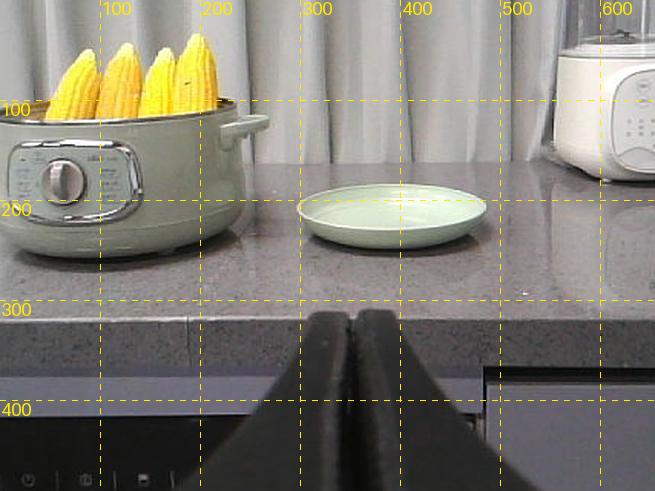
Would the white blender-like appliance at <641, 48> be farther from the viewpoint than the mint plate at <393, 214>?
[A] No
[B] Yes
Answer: [B]
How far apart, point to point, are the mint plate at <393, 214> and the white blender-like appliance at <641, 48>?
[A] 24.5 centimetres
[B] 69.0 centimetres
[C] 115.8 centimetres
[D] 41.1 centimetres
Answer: [D]
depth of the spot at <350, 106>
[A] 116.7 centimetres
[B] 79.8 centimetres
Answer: [A]
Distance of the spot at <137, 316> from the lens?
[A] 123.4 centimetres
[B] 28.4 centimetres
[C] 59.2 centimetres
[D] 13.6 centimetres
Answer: [C]
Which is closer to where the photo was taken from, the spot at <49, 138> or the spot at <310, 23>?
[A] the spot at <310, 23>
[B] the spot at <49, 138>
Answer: [B]
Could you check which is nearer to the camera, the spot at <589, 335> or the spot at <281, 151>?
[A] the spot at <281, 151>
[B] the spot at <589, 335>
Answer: [B]
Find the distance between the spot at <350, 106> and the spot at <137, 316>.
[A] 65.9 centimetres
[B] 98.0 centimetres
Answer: [A]
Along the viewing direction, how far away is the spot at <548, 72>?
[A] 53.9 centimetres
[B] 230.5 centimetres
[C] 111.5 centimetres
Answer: [C]
